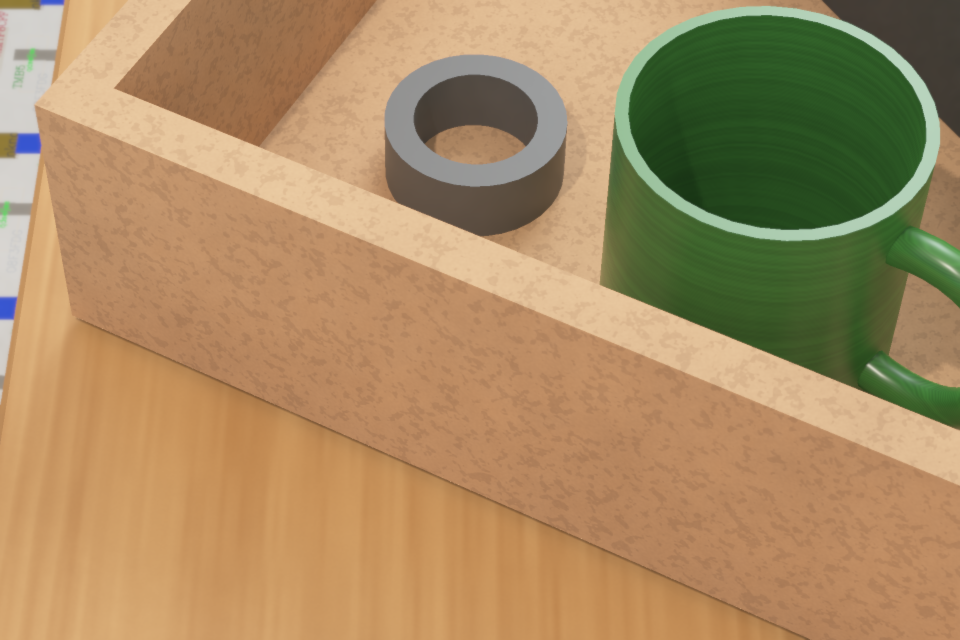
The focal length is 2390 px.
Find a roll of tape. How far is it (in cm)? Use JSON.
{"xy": [479, 103], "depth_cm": 63.0}
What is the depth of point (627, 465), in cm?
52.7
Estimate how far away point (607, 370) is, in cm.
50.6
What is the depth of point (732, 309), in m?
0.528
